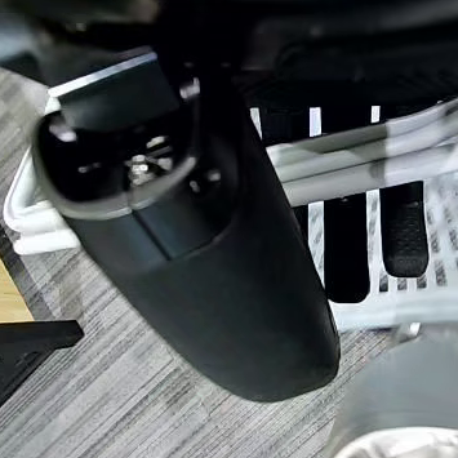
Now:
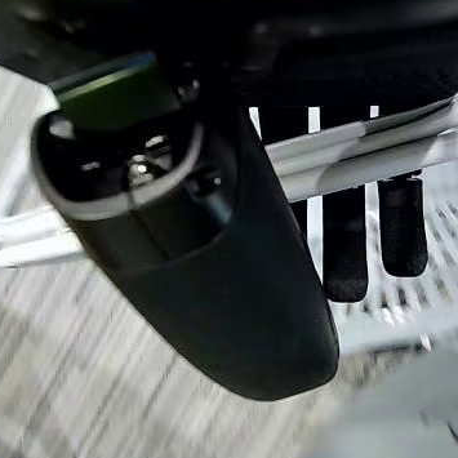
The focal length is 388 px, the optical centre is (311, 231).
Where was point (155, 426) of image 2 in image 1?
hidden
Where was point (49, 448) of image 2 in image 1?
[65, 298]
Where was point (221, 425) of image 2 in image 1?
hidden
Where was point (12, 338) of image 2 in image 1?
hidden
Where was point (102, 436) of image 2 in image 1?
[109, 303]
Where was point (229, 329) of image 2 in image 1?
on the gripper
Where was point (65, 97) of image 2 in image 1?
on the gripper
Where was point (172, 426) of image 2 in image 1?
hidden
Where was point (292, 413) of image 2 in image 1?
hidden
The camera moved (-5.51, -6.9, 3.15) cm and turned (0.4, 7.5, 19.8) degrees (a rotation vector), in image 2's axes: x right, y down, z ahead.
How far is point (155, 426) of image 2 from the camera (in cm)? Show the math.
Match in image 1: hidden, so can't triangulate
Estimated depth: about 67.5 cm
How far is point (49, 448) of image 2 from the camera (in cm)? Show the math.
Match in image 1: (65, 298)
Lens distortion: small
Corrected for the turn = (65, 298) rotated by (-0.4, -7.5, -19.8) degrees = (30, 403)
Parallax in y = 403 - 448 = -45 px
Pixels from centre = 403 - 231 = 172 px
Depth = (focal length * move down - pixels from centre * move ahead) / parallax = (388 * (-6.9) - 172 * 3.15) / (-45) = (-2677.2 - 541.8) / (-45) = -3219 / (-45) = 71.5 cm
